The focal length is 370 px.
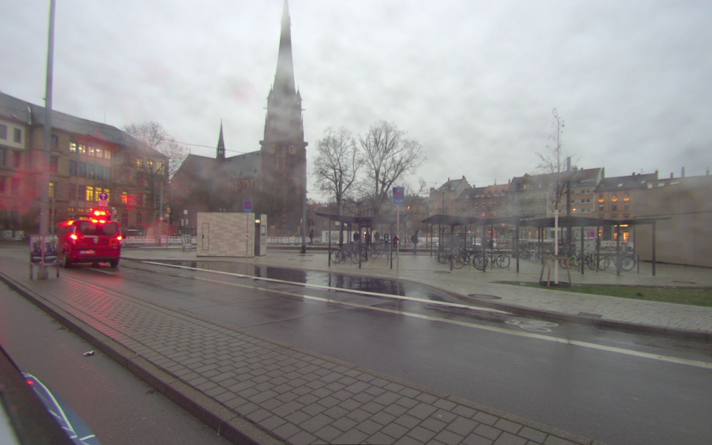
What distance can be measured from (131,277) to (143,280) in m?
1.17

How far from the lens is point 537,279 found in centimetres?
1491

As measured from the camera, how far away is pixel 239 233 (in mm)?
23266

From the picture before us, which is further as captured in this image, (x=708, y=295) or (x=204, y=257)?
(x=204, y=257)

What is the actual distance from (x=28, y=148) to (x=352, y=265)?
240 ft

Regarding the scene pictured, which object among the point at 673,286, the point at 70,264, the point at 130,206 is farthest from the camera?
the point at 130,206

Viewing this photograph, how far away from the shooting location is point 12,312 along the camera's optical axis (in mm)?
6908

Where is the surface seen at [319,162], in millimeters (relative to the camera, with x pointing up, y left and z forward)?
(9862, 5307, 63881)

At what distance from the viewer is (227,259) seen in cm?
2328

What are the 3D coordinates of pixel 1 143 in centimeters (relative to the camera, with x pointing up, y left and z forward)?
(1218, 5650, 5985)

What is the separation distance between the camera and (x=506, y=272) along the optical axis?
1730cm

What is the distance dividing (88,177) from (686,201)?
8804cm

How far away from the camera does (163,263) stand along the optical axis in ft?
66.3

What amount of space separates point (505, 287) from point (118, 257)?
50.8 feet

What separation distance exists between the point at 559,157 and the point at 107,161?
286 feet

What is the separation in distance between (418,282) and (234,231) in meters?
14.8

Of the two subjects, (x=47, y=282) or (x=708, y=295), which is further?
(x=708, y=295)

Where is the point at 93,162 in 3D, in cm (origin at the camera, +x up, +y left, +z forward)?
(1137, 5154, 7427)

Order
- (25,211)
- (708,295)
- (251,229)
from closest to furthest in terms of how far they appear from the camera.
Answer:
(708,295), (251,229), (25,211)

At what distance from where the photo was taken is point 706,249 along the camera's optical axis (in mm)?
19310

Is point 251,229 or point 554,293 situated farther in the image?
point 251,229

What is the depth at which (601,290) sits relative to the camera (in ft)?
39.3

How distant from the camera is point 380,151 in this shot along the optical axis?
61.6 m
